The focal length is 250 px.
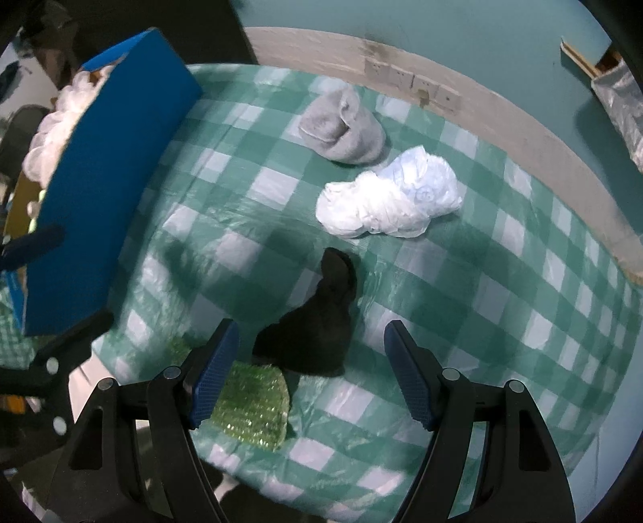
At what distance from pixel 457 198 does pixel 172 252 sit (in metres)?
0.225

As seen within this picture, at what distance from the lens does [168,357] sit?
0.604 feet

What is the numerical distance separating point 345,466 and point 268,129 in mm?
300

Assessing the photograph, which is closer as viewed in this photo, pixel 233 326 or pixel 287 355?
pixel 233 326

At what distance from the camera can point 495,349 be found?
0.149 m

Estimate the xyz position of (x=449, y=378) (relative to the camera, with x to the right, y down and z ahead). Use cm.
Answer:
(4.8, 4.1, 6.9)

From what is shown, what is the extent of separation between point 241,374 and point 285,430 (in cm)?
5.7

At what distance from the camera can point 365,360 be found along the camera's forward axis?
6.45 inches

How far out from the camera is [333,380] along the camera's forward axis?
0.165 meters

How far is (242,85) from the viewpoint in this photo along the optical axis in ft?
0.699

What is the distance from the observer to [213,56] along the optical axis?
0.626 meters

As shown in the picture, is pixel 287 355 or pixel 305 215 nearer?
pixel 287 355

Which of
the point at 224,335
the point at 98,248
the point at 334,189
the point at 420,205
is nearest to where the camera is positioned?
the point at 224,335

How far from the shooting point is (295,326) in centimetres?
15.2

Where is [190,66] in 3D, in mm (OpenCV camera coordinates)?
(-169, -270, 235)

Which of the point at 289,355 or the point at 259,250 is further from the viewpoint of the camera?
the point at 259,250

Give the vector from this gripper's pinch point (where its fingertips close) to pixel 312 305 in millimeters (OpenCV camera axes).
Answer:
(-1, -8, 25)

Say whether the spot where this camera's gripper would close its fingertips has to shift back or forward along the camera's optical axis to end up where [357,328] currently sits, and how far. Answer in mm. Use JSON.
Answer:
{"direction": "forward", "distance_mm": 39}

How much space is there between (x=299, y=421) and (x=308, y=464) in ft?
0.155

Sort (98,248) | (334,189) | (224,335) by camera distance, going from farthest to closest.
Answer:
(98,248) > (334,189) > (224,335)

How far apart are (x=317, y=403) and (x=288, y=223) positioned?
138 mm

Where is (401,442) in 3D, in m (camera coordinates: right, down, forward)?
(0.072, 0.145, 0.149)

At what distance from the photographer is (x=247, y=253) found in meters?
0.186

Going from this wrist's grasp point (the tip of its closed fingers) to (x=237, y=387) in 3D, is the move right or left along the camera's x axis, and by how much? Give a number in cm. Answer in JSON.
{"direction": "left", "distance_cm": 5.5}

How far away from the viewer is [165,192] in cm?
20.7

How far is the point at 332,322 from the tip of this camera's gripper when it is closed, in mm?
22
